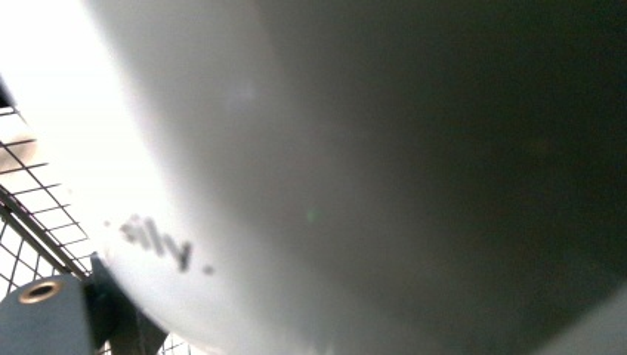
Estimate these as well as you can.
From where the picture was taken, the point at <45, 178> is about 291 millimetres away.
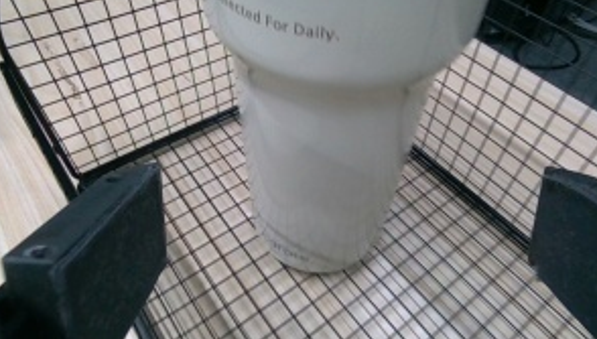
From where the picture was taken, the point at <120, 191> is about 80 millimetres away.
